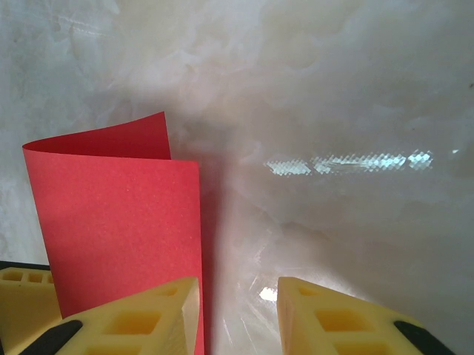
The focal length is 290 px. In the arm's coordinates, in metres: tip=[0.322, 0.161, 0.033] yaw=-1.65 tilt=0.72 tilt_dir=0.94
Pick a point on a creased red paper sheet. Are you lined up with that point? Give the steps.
Creased red paper sheet: pixel (117, 203)
Going straight down, the gripper lands at: (277, 266)
Offset right in the image ≈ -0.072 m
Offset up in the image ≈ 0.020 m
Image right, in the arm's axes = (cos(yaw), sin(yaw)) = (cos(-1.65), sin(-1.65)) = (-0.079, -0.997)
Image up, in the arm's axes = (-sin(yaw), cos(yaw)) = (0.997, -0.079)
Move = offset right × image right + offset up × image up = -0.072 × (-0.079, -0.997) + 0.020 × (0.997, -0.079) = (0.026, 0.070) m
New position = tip + move = (0.322, 0.161) + (0.026, 0.070) = (0.348, 0.231) m
Length of the move = √(0.026² + 0.070²) = 0.075 m
Lined up (within 0.02 m)? 0.075 ≥ 0.02, so no
